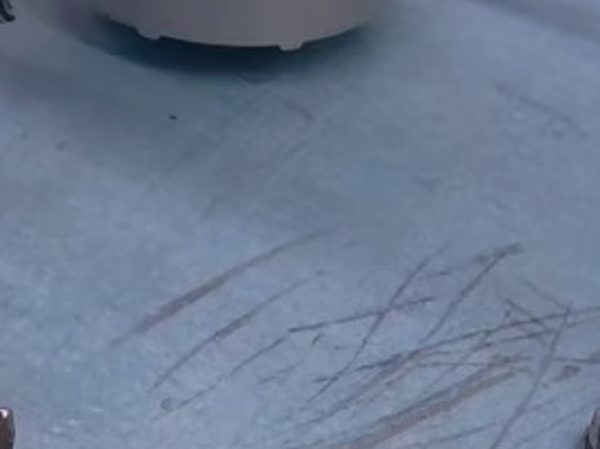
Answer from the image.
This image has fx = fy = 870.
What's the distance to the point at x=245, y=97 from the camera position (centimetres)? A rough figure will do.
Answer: 23 centimetres
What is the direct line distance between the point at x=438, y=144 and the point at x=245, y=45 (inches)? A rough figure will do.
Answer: 2 inches
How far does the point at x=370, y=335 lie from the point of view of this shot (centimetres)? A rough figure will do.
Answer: 17 centimetres
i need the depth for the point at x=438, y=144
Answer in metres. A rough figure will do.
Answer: 0.22 metres
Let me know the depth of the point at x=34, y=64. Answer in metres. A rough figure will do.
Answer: 0.23 metres
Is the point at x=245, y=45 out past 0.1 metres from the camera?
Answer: yes
